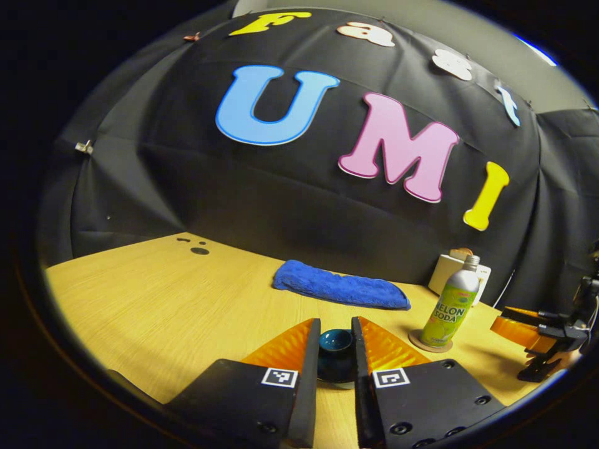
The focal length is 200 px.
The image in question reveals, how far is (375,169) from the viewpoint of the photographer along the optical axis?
1.656 feet

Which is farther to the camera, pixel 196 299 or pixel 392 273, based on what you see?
pixel 392 273

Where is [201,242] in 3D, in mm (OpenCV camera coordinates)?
(-317, 61, 588)

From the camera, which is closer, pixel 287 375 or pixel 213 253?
pixel 287 375

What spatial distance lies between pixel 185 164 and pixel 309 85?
1.505 ft

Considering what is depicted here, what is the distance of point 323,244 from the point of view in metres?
0.571

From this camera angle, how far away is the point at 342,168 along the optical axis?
1.677 feet

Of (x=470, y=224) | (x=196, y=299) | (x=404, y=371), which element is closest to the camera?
(x=404, y=371)

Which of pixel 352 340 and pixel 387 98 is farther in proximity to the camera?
pixel 387 98

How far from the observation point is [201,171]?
533 mm

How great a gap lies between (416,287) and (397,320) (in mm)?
325

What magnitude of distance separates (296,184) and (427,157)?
410mm

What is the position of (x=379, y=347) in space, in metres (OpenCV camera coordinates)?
(0.041, 0.078, 0.085)

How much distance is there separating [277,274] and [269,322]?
168 mm

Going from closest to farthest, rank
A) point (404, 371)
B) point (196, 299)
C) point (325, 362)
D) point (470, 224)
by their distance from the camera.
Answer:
point (404, 371)
point (325, 362)
point (196, 299)
point (470, 224)

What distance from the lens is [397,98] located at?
46.9cm

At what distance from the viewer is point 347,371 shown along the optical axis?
0.085 m

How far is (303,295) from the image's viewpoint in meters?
0.384

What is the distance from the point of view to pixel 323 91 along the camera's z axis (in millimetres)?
473

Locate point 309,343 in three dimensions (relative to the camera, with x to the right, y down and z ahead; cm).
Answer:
(0.2, 7.9, 9.8)

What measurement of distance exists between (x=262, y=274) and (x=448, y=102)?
911 millimetres

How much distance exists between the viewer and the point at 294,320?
282 mm

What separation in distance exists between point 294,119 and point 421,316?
2.143ft
